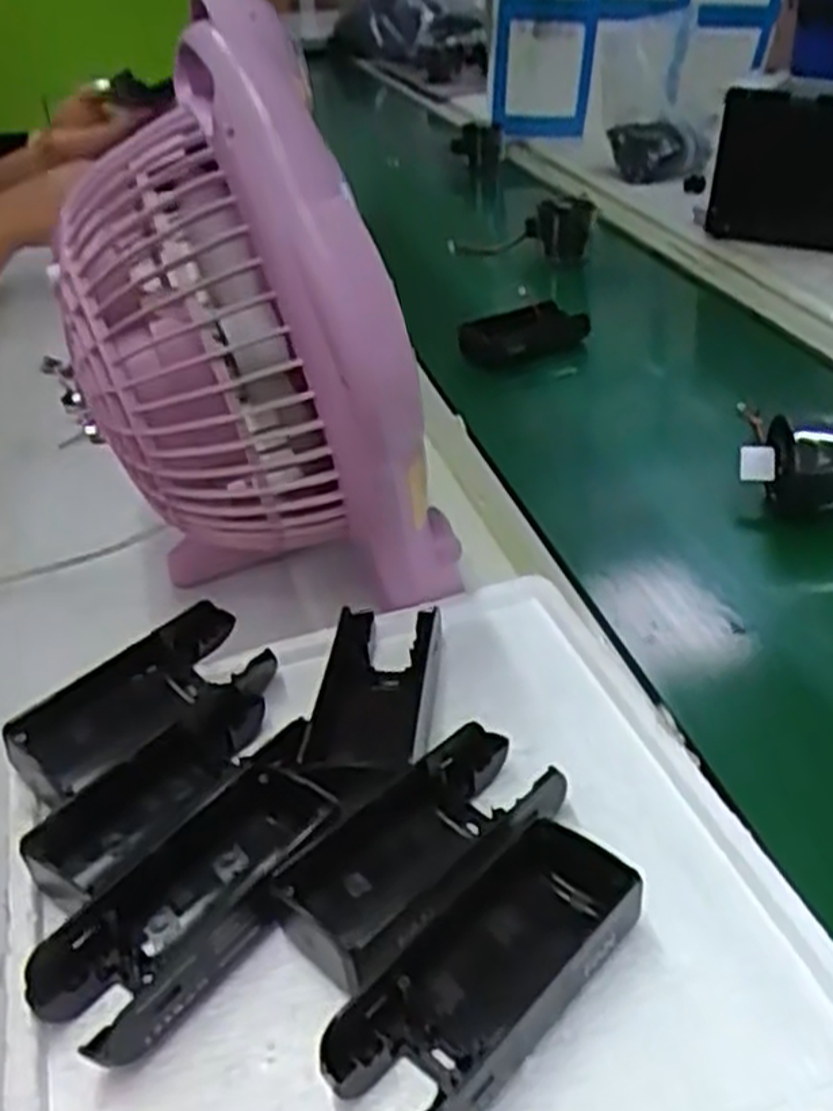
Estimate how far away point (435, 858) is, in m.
0.343
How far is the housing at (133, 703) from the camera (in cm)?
42.7
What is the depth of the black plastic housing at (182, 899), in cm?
35.0
